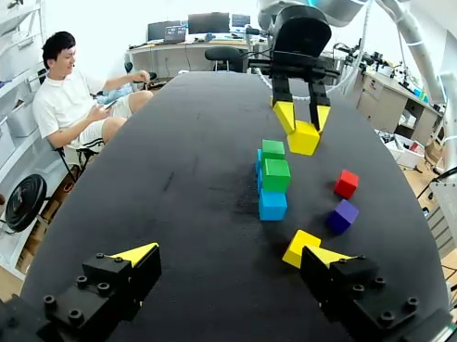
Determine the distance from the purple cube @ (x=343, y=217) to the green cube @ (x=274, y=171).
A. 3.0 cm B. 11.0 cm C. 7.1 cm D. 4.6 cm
B

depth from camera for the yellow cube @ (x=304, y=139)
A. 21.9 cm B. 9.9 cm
A

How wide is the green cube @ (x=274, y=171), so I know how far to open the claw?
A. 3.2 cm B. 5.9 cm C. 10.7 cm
A

